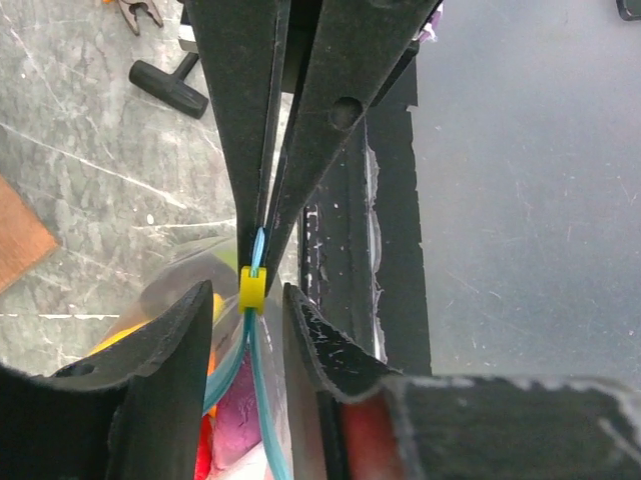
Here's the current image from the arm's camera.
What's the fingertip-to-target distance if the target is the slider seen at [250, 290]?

0.5 in

